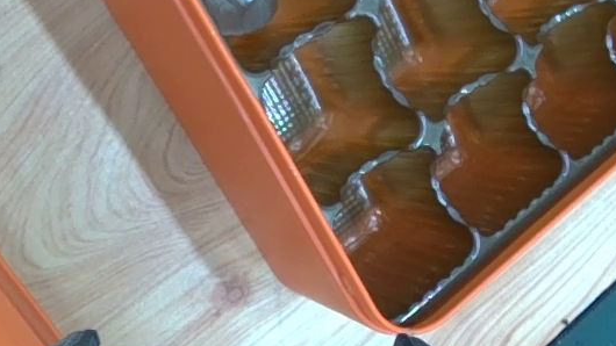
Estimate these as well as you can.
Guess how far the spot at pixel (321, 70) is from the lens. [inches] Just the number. 10
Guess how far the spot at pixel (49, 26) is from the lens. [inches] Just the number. 9
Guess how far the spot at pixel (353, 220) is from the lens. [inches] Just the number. 11
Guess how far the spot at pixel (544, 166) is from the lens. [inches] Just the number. 10
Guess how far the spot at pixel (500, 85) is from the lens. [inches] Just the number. 10
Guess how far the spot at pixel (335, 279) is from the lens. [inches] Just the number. 8
